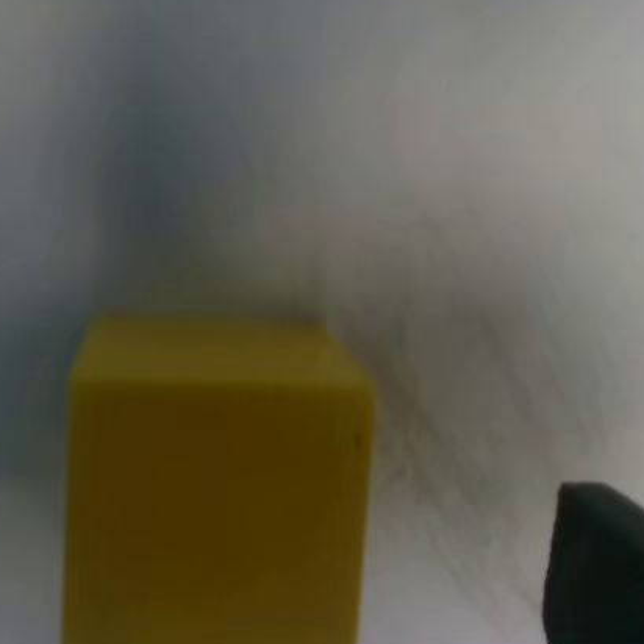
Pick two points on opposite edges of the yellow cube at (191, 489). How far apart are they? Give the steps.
Physical size ≈ 3.8 cm
Edges: (70, 486), (367, 494)
Size in pixels = √((367 − 70)² + (494 − 486)²) = 297 px
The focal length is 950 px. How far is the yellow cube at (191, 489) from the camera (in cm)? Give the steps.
Depth = focal length × physical size ÷ size in pixels = 950 × 3.8 ÷ 297 = 12.2 cm
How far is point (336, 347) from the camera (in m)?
0.139
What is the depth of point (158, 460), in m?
0.122
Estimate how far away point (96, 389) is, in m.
0.121
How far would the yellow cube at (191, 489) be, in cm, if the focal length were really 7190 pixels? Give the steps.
Depth = focal length × physical size ÷ size in pixels = 7190 × 3.8 ÷ 297 = 92.0 cm
